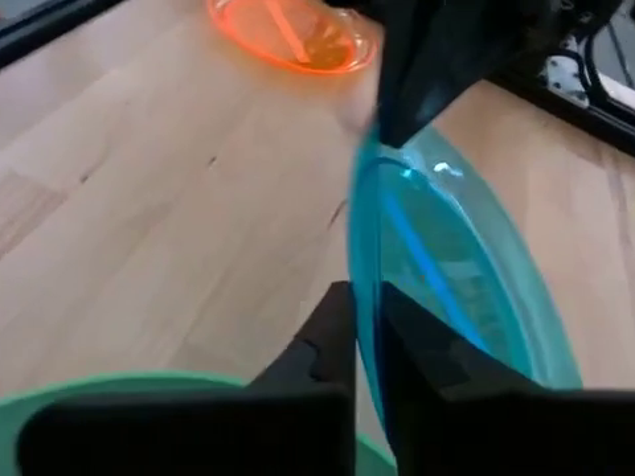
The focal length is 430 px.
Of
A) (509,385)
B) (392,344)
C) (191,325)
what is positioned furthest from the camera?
(191,325)

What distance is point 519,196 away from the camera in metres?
0.373

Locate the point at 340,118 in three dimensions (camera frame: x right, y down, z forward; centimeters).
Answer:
(1.9, -9.8, 35.4)

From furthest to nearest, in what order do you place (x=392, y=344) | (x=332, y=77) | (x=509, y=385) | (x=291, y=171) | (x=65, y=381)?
1. (x=332, y=77)
2. (x=291, y=171)
3. (x=65, y=381)
4. (x=392, y=344)
5. (x=509, y=385)

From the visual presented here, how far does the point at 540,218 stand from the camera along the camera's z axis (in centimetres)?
36.4

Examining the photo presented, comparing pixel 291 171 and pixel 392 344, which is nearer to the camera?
pixel 392 344

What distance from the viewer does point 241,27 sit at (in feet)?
1.245

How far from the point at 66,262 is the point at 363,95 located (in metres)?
0.277

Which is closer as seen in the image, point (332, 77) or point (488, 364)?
point (488, 364)

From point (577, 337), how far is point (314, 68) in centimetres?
29.6

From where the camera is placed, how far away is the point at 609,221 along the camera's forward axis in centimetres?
39.5

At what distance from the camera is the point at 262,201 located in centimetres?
27.5

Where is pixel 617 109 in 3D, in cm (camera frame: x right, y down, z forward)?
(34.9, -15.0, 49.7)

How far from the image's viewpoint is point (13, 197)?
0.221 m

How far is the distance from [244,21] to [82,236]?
0.854 feet

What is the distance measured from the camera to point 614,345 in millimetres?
302

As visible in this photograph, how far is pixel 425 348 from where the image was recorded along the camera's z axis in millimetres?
71

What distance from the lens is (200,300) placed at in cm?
22.1

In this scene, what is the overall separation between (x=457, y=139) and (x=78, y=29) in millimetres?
320

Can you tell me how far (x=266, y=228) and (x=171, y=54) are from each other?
0.172 metres

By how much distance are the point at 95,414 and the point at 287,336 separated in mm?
194

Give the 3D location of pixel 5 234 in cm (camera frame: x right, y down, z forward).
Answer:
(-15.2, -0.2, 20.8)

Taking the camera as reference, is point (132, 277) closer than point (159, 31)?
Yes
